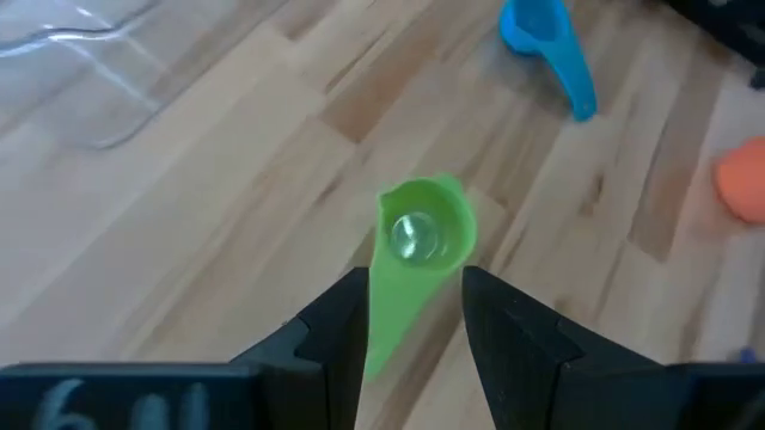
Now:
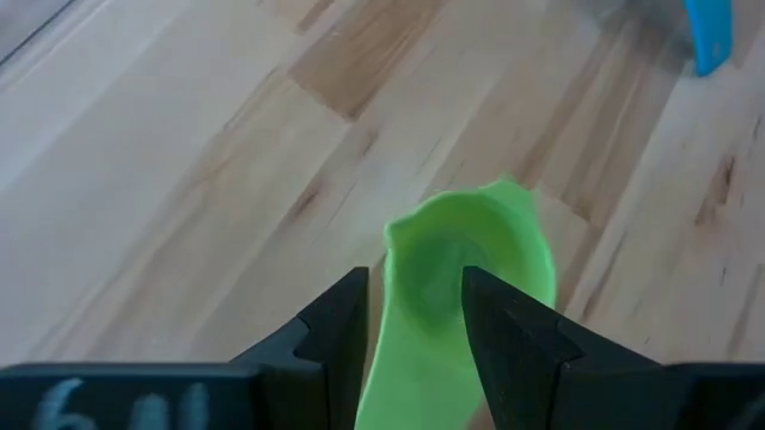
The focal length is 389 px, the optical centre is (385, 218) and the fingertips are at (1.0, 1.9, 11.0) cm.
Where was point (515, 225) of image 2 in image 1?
[454, 203]
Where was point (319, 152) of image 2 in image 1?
[337, 161]
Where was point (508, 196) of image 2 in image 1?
[450, 184]
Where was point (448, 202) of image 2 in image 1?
[413, 185]
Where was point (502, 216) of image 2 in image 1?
[445, 195]
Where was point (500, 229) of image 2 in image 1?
[444, 204]
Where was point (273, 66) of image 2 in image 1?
[307, 113]
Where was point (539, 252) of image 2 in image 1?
[469, 223]
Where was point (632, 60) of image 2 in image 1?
[534, 110]
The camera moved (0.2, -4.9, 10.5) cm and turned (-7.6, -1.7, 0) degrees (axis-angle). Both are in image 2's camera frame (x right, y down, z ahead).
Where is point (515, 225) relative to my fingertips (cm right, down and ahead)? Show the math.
Same point in image 1: (454, 203)
Lens distortion: small
Without the rotation = (454, 203) rotated by (7.6, 1.7, 0) degrees = (467, 151)
Disparity in y = 151 - 225 = -74 px
Pixels from centre = 151 - 218 = -67 px
Depth = (focal length * move down - pixels from centre * move ahead) / disparity = (389 * (-4.9) - (-67) * 10.5) / (-74) = (-1906.1 - (-703.5)) / (-74) = -1202.6 / (-74) = 16.3 cm
Right of the camera = (x - centre x) * depth / focal length = (515 - 385) * 16.3 / 389 = 5.4 cm
Down from the camera = (y - centre y) * depth / focal length = (225 - 218) * 16.3 / 389 = 0.3 cm
Offset = (right, down, depth) - fingertips = (5.4, 0.3, 16.3) - (1.0, 1.9, 11.0) = (4.4, -1.6, 5.3) cm
Between the fingers? no
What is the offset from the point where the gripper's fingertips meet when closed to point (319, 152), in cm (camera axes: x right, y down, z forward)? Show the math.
Same point in image 1: (337, 161)
Lens distortion: small
Without the rotation = (337, 161) rotated by (7.6, 1.7, 0) degrees = (347, 107)
Disparity in y = 107 - 152 = -45 px
Pixels from centre = 107 - 218 = -111 px
Depth = (focal length * move down - pixels from centre * move ahead) / disparity = (389 * (-4.9) - (-111) * 10.5) / (-45) = (-1906.1 - (-1165.5)) / (-45) = -740.6 / (-45) = 16.5 cm
Right of the camera = (x - centre x) * depth / focal length = (319 - 385) * 16.5 / 389 = -2.8 cm
Down from the camera = (y - centre y) * depth / focal length = (152 - 218) * 16.5 / 389 = -2.8 cm
Offset = (right, down, depth) - fingertips = (-2.8, -2.8, 16.5) - (1.0, 1.9, 11.0) = (-3.8, -4.7, 5.5) cm
Between the fingers? no
